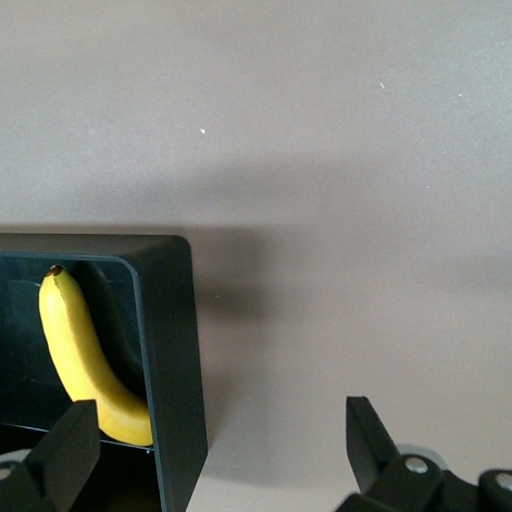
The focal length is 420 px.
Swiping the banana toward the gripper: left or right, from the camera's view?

Right.

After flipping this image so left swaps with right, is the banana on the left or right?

Right.

